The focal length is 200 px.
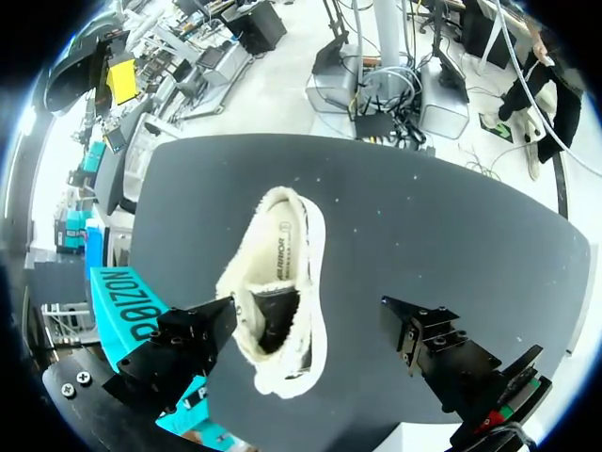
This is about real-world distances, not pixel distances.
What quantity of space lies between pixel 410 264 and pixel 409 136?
0.859 metres

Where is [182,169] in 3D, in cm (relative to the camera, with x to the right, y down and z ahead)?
(-27.5, -14.0, 36.3)

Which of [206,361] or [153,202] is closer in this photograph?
[206,361]

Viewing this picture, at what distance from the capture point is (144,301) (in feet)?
1.028

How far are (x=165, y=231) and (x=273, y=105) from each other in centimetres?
122.9

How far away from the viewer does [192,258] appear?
1.053 feet

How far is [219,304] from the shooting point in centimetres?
9.1

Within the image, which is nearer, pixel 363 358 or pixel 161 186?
pixel 363 358

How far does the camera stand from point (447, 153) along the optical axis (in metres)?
0.745

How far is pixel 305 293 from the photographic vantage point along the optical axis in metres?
0.160

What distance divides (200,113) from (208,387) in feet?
6.371

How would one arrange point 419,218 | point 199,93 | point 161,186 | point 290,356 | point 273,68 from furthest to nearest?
point 199,93 → point 273,68 → point 161,186 → point 419,218 → point 290,356

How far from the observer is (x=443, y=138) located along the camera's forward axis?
751mm

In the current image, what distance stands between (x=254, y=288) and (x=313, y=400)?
0.217 m

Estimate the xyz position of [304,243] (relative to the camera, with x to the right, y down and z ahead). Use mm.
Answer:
(-3, 11, 189)

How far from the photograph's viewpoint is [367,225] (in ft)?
0.749

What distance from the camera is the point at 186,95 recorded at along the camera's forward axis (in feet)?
4.882

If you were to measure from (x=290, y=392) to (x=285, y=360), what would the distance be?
0.076 m

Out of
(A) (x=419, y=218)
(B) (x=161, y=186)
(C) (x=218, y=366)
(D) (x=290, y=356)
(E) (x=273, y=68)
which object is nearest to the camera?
(D) (x=290, y=356)

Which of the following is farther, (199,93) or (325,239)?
(199,93)

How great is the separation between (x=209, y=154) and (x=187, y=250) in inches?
7.47

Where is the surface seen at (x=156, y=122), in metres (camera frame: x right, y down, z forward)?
(-0.906, -0.656, 0.800)

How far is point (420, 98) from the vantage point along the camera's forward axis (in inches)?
26.94
